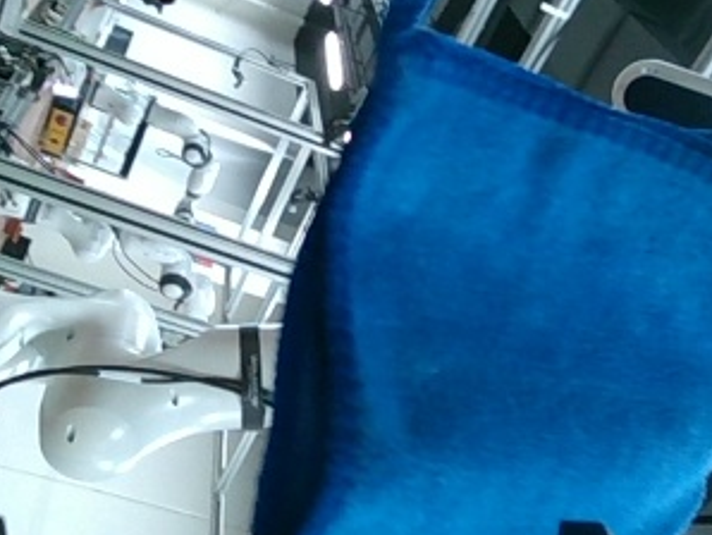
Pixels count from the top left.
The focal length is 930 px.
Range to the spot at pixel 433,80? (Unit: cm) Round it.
19 centimeters.
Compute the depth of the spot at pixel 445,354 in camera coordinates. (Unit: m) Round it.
0.20 meters.
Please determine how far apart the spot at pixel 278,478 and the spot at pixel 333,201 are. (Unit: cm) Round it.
6 centimeters.
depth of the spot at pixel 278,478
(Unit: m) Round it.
0.20 meters.
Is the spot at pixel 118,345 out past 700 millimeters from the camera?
Yes.
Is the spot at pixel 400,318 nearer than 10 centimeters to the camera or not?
No.
